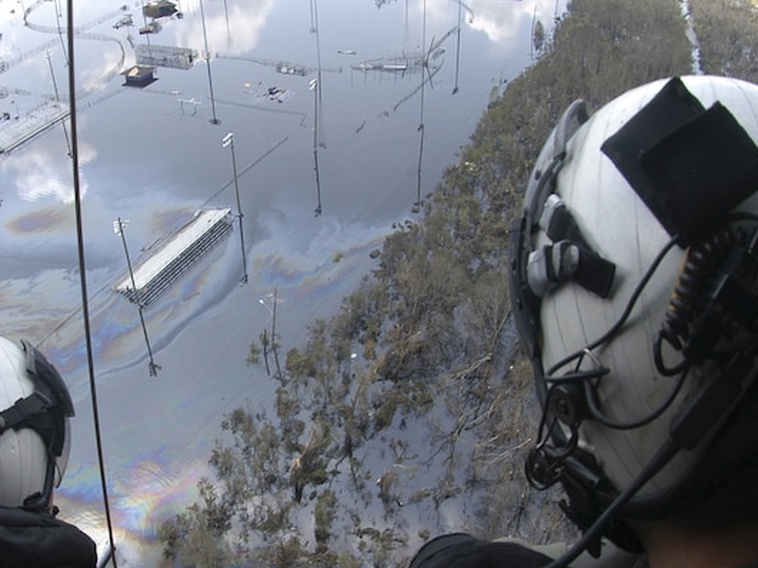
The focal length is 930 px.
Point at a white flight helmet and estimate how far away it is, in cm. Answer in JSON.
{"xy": [694, 294], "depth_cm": 53.2}
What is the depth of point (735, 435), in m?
0.551
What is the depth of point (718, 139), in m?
0.526
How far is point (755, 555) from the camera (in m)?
0.597
